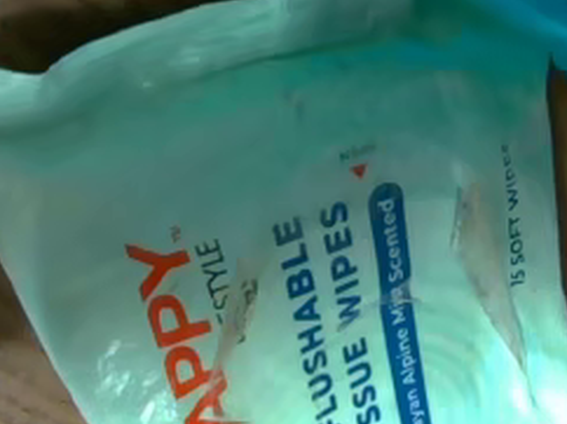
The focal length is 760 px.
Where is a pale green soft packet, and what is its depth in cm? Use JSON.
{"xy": [261, 195], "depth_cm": 8.9}
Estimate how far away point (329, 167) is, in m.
0.091
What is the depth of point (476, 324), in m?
0.107
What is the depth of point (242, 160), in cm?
8.8
